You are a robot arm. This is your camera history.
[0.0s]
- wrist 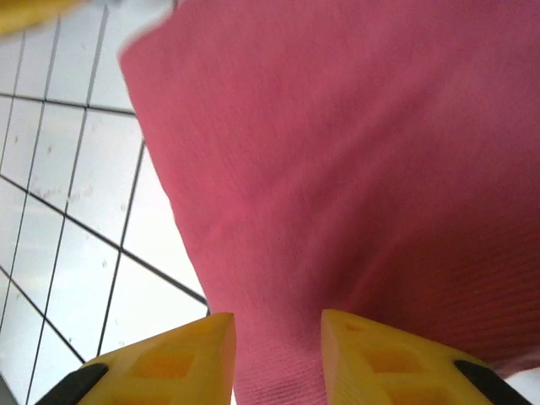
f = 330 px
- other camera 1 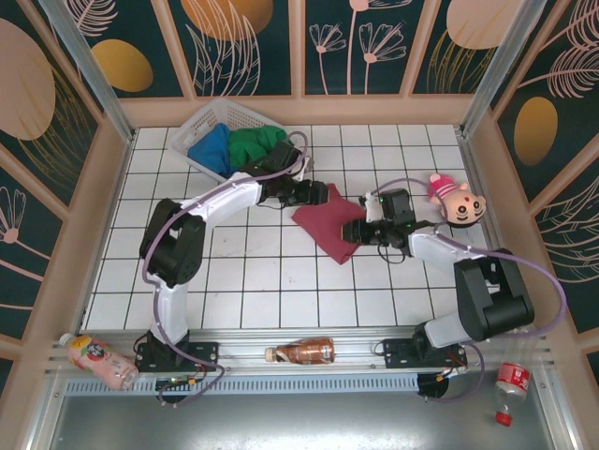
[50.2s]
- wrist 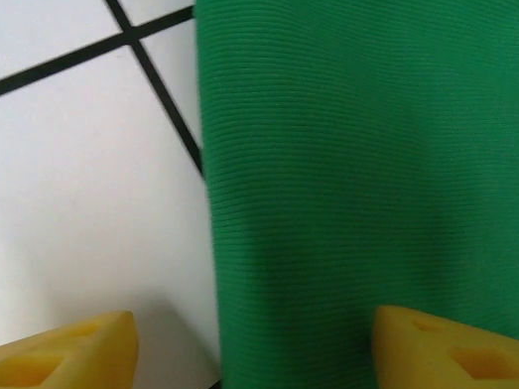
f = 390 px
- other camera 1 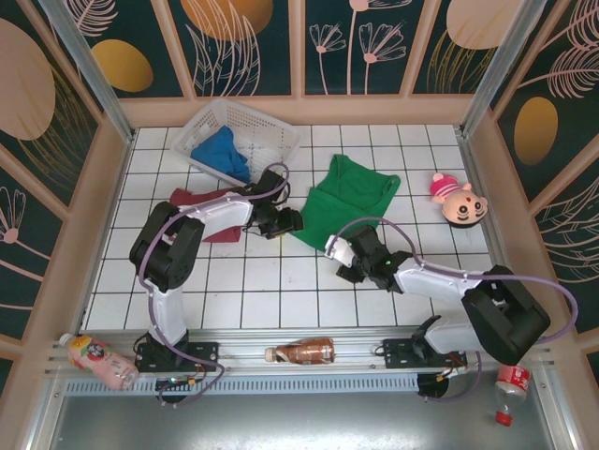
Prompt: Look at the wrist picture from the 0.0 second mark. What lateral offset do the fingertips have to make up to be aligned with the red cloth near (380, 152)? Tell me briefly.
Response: 4.0 cm right, more or less.

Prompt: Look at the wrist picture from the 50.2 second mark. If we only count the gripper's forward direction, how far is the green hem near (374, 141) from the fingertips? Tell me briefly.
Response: 3.8 cm more.

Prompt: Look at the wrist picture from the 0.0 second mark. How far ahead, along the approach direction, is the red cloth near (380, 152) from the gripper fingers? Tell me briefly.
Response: 5.5 cm more.

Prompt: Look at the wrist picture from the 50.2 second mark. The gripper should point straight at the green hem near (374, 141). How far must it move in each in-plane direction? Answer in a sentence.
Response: The move is 3.5 cm right and 3.3 cm up.

